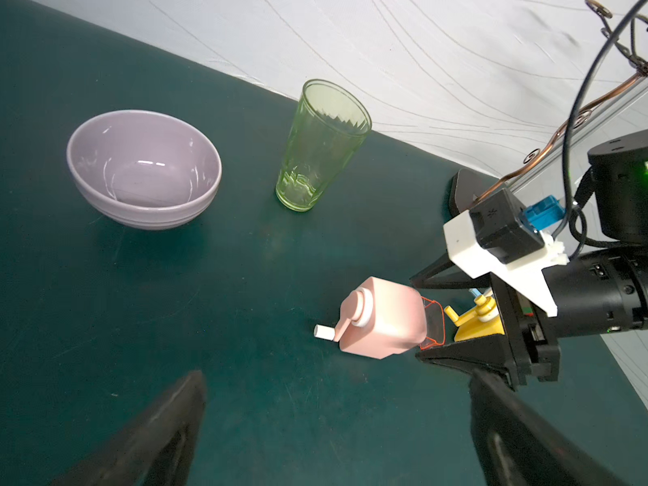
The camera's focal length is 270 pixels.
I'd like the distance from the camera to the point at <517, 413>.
Estimated at 68 millimetres.

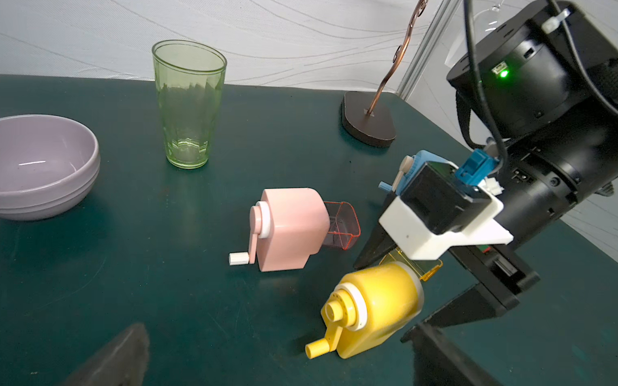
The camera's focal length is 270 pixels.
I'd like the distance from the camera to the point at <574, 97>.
Estimated at 168 millimetres.

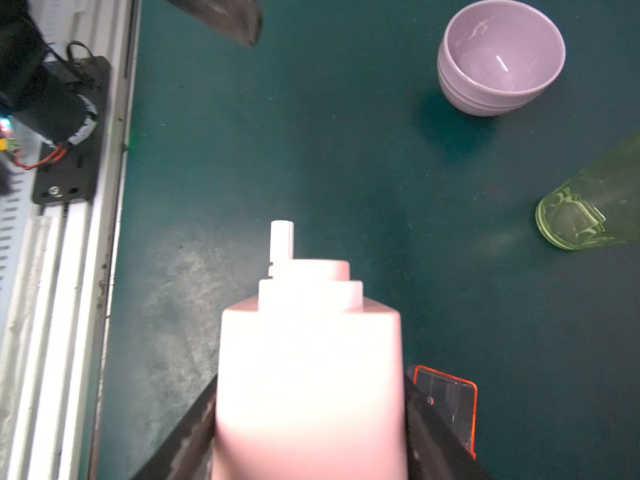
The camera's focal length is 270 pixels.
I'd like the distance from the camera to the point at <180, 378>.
Estimated at 258 millimetres.

